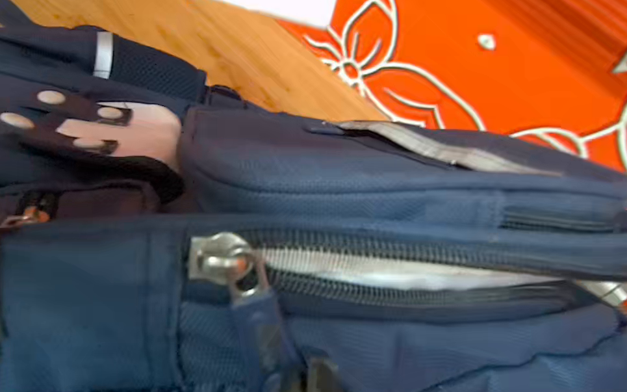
Q: I need to know: is the surface at (590, 125) nearer the camera than the silver zip slider at (221, 261) is? Reply YES or NO.
A: NO
Q: Check: the surface at (410, 204) nearer than 30 cm to camera? Reply YES or NO.
A: YES
Q: I'd like the distance from the camera to the surface at (281, 88). Round it.
A: 49 cm
Q: What's the depth of the surface at (315, 15) in this frame? Round it.
A: 11 cm
Q: Depth estimate for the surface at (238, 352), please. Round it.
A: 12 cm
Q: Distance between the surface at (315, 15) and the surface at (590, 125) please
Round it.
A: 49 cm
